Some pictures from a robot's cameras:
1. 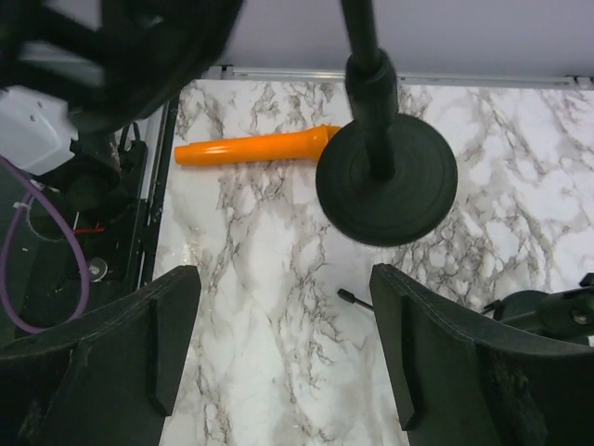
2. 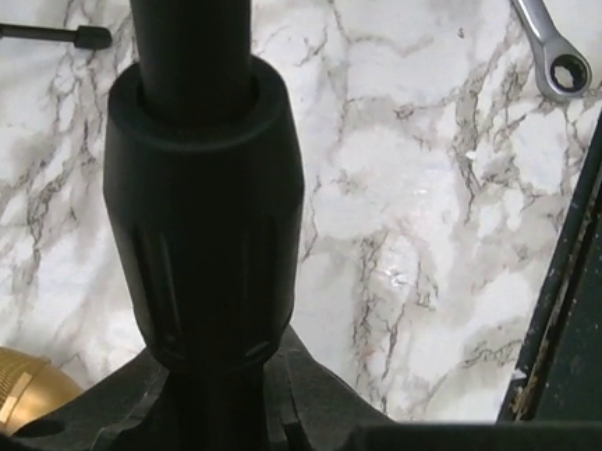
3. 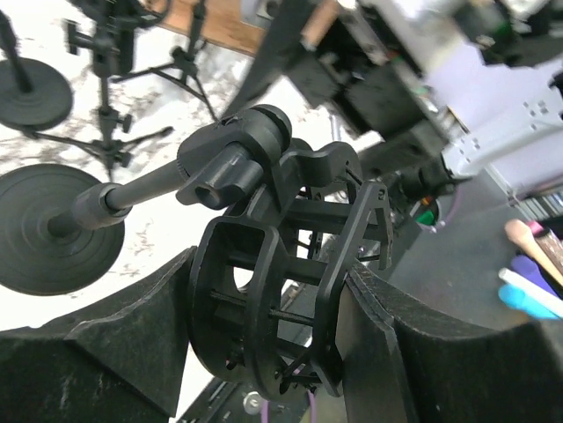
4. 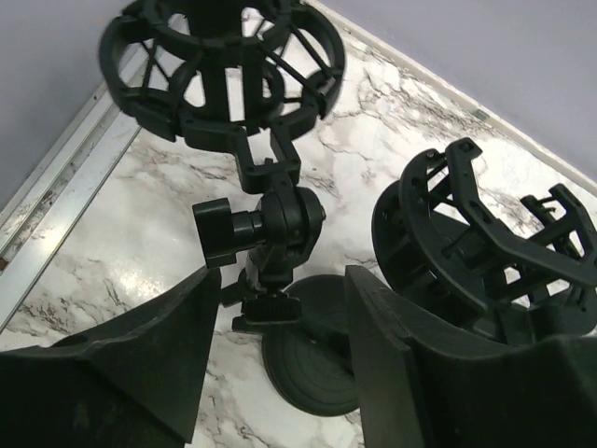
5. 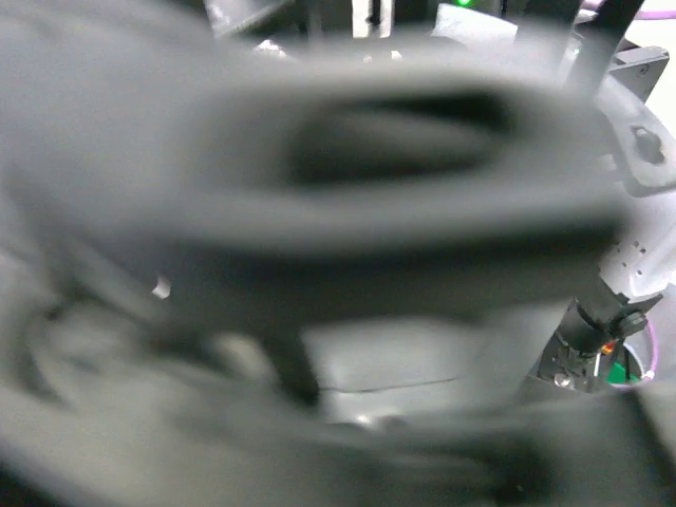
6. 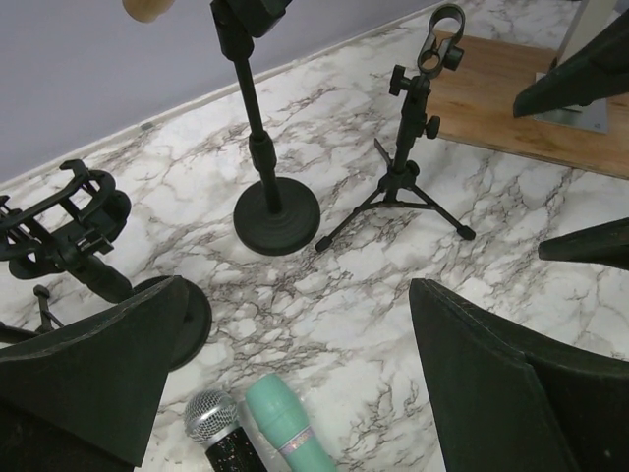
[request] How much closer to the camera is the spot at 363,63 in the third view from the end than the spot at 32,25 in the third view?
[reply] 5.4 inches
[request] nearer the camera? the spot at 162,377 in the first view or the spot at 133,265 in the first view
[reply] The spot at 162,377 in the first view
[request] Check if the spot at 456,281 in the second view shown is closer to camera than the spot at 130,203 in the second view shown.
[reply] No
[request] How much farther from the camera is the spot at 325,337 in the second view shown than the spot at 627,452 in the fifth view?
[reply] 11.8 inches
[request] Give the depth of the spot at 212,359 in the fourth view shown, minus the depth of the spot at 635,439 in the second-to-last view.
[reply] 9.5 inches
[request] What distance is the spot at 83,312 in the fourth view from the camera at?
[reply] 10.0 inches
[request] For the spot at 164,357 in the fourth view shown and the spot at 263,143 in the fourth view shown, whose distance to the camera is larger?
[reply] The spot at 263,143 in the fourth view shown
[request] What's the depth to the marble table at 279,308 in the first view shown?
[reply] 17.2 inches
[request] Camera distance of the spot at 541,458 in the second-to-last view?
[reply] 1.2 inches
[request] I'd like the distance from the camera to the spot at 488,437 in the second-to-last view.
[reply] 1.2 inches
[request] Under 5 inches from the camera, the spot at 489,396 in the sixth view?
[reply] Yes
